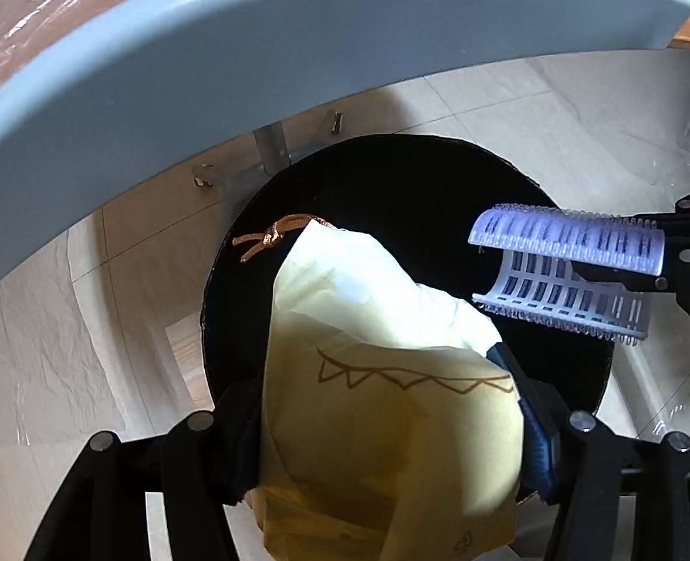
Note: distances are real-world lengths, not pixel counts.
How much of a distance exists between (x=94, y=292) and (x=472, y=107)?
1.306 meters

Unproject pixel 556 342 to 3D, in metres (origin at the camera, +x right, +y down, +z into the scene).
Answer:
(0.139, 0.043, 0.208)

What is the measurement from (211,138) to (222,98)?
0.038 feet

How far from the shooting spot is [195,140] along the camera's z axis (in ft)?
0.229

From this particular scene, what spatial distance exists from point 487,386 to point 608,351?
0.159 meters

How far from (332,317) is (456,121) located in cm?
110.0

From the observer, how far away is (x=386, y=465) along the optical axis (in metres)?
0.066

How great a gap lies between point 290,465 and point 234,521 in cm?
92.4

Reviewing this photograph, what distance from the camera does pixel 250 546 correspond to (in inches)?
28.40

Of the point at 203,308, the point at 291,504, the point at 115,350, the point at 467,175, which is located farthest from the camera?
the point at 115,350

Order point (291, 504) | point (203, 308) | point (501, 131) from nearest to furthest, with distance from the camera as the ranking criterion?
1. point (291, 504)
2. point (203, 308)
3. point (501, 131)

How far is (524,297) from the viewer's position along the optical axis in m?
0.122

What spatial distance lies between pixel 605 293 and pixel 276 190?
0.565ft

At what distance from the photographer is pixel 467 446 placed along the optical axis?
0.203 ft

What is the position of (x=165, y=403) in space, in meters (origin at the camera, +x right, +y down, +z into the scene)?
(-0.462, 0.311, 0.800)

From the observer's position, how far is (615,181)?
95.9cm

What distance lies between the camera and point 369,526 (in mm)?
64

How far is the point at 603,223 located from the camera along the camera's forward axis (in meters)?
0.097

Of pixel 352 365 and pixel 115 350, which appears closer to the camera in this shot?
pixel 352 365

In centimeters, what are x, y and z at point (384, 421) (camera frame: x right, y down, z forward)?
(0.7, 2.9, 6.9)

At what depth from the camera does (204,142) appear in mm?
72

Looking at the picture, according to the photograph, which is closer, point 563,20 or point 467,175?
point 563,20

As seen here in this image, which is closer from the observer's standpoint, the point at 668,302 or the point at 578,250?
the point at 578,250
